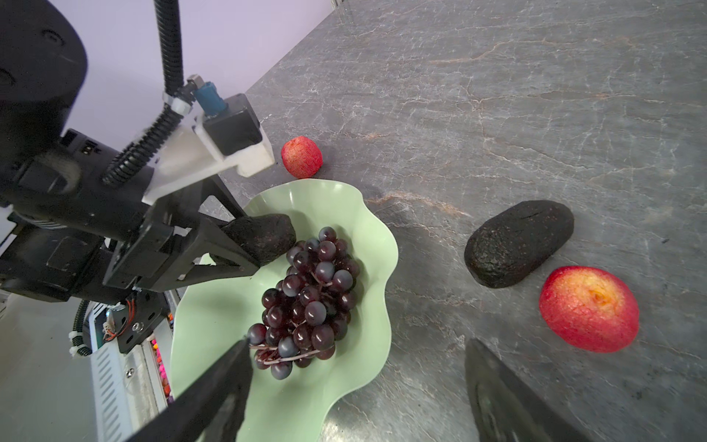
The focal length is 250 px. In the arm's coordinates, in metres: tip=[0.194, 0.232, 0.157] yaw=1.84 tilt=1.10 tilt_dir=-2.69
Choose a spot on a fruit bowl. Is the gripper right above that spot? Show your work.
Fruit bowl: at (288, 406)
Where the gripper would land: (413, 375)
Offset right in the picture ≈ -0.093 m
Offset up in the picture ≈ -0.018 m
Picture right, in the arm's axes = (cos(yaw), sin(yaw)) = (cos(1.84), sin(1.84)) = (-0.266, 0.964)
Picture up, in the arm's axes = (-sin(yaw), cos(yaw)) = (-0.964, -0.266)
Move = offset right × picture right + offset up × picture up = -0.093 × (-0.266, 0.964) + (-0.018) × (-0.964, -0.266) = (0.042, -0.085) m
Goal = tip + move = (0.194, 0.232) + (0.042, -0.085) = (0.236, 0.147) m
Length of the move = √(0.042² + (-0.085)²) = 0.095 m
Lined up (within 0.02 m)? 0.095 ≥ 0.02, so no
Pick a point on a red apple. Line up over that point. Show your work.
Red apple: at (587, 301)
Where the gripper would land: (413, 375)
Offset right in the picture ≈ 0.122 m
Offset up in the picture ≈ 0.033 m
Picture right, in the arm's axes = (cos(yaw), sin(yaw)) = (cos(1.84), sin(1.84)) = (-0.266, 0.964)
Picture up, in the arm's axes = (-sin(yaw), cos(yaw)) = (-0.964, -0.266)
Move = offset right × picture right + offset up × picture up = 0.122 × (-0.266, 0.964) + 0.033 × (-0.964, -0.266) = (-0.064, 0.109) m
Goal = tip + move = (0.194, 0.232) + (-0.064, 0.109) = (0.130, 0.341) m
Length of the move = √((-0.064)² + 0.109²) = 0.126 m
Lined up to begin with (within 0.02 m)? 0.126 ≥ 0.02, so no
